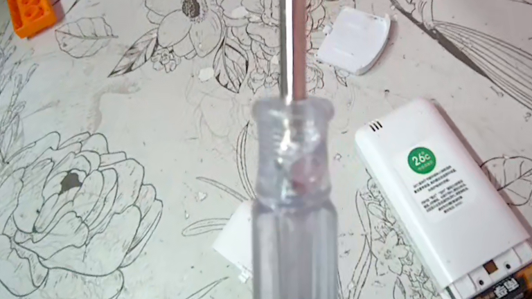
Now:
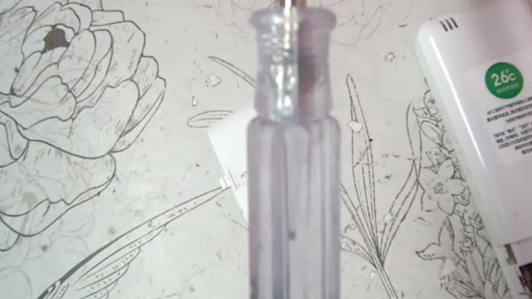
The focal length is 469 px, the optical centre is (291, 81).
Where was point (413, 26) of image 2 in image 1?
[352, 131]
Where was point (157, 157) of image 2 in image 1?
[158, 266]
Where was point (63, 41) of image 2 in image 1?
[77, 182]
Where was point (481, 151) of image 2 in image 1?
[415, 217]
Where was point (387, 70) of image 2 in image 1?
[337, 168]
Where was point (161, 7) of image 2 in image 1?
[155, 144]
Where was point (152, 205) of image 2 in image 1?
out of view
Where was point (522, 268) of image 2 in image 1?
out of view
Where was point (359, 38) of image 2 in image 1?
hidden
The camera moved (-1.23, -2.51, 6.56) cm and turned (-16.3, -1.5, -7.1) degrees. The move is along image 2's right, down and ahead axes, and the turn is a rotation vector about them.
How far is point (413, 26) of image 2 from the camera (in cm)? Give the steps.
Same point in image 1: (352, 131)
Lens distortion: small
Without the rotation = (352, 131) rotated by (16.3, 1.5, 7.1) degrees = (367, 5)
Disparity in x = 367 − 413 = -46 px
Pixels from centre = 367 − 291 = 76 px
Depth = (focal length × move right − pixels from centre × move ahead) / disparity = (469 × (-1.23) − 76 × 6.56) / (-46) = (-576.87 − 498.56) / (-46) = -1075.43 / (-46) = 23.4 cm
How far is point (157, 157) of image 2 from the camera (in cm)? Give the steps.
Same point in image 1: (158, 266)
Lens distortion: small, but non-square pixels can throw off triangulation
Estimated depth ≈ 23.3 cm
